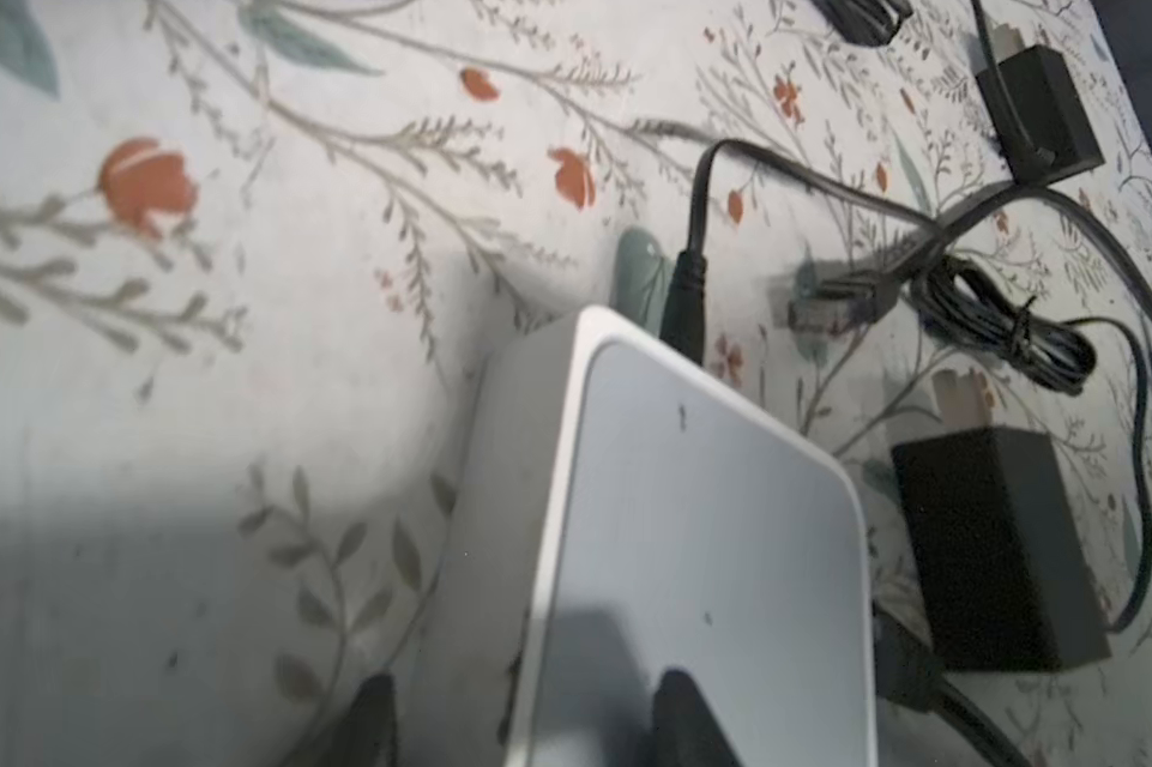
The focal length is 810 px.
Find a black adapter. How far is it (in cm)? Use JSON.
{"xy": [1030, 91], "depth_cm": 33.0}
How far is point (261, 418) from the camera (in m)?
0.101
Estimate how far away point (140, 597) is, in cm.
8.7
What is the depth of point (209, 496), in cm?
9.4
